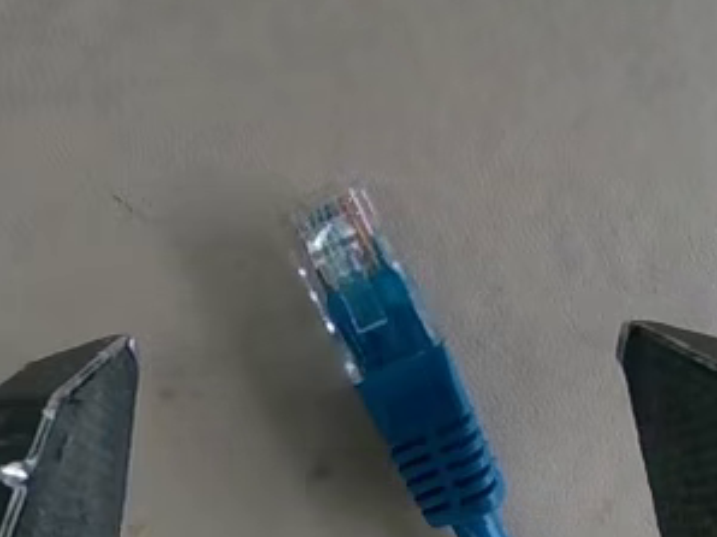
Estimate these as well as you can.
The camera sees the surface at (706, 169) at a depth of 13.7 centimeters.
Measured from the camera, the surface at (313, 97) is 13.4 centimeters away.
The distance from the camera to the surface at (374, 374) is 11.7 centimeters.
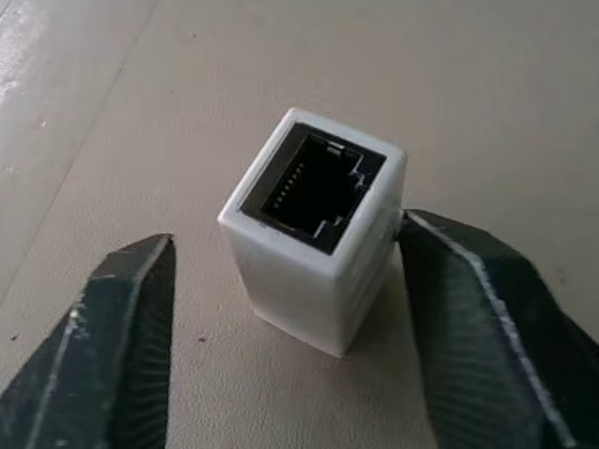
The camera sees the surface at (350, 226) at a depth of 8.1 centimeters.
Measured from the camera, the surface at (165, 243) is 11.3 centimeters away.
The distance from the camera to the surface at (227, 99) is 13.5 centimeters.
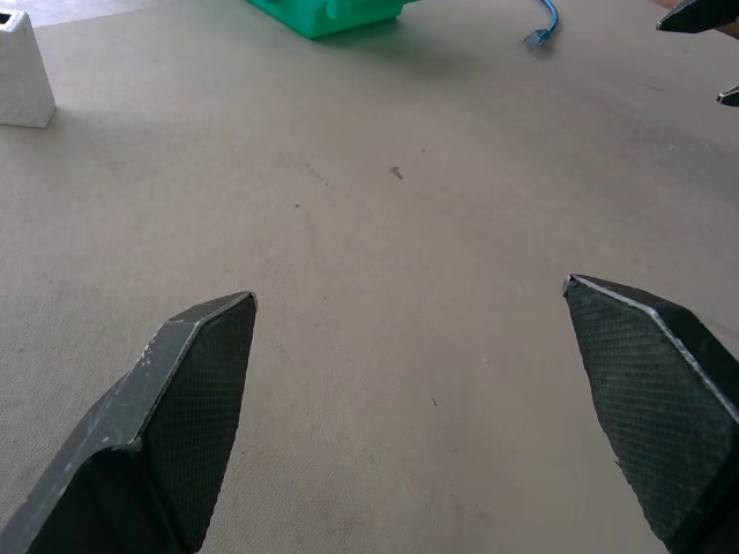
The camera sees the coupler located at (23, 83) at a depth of 17.0 centimeters.
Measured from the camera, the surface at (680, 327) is 6.8 centimeters away.
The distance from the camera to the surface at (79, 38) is 22.4 centimeters.
